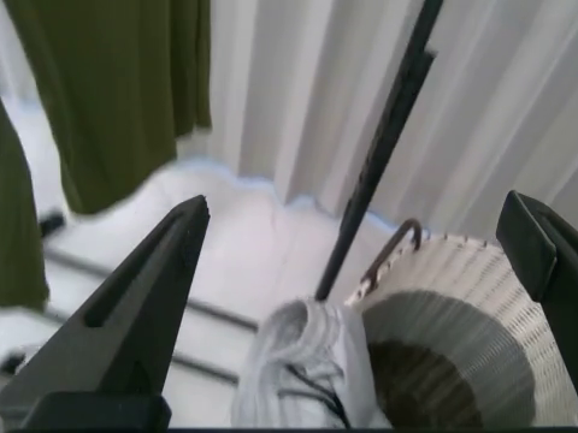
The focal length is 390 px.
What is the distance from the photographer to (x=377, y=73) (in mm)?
1041

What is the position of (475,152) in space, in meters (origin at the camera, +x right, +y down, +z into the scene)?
(0.565, -0.196, 1.137)

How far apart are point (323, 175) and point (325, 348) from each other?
3.106 ft

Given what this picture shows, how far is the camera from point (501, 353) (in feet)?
2.417

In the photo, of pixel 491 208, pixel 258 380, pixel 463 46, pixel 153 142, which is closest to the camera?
pixel 258 380

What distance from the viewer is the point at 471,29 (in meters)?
0.952

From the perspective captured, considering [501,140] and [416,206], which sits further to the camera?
[416,206]

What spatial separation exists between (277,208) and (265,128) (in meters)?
0.270

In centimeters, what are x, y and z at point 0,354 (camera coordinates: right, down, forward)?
(-57.0, 27.4, 82.4)

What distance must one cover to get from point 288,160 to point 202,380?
2.290 feet

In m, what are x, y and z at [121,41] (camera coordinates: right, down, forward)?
(-0.225, -0.236, 0.546)

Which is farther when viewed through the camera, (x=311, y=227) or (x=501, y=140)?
(x=311, y=227)

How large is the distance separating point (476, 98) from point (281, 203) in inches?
27.31

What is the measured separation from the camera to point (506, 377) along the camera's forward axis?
0.717 meters

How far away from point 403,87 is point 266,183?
99.7cm

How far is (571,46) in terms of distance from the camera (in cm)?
88.3

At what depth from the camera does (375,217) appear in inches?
54.01

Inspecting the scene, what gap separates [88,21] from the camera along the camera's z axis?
1.638 feet

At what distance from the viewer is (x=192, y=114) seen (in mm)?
760

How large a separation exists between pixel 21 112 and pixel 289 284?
1.135 metres

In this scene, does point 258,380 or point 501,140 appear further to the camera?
point 501,140

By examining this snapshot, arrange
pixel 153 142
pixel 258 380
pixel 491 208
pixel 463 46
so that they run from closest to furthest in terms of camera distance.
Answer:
pixel 258 380, pixel 153 142, pixel 463 46, pixel 491 208

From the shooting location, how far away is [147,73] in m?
0.615
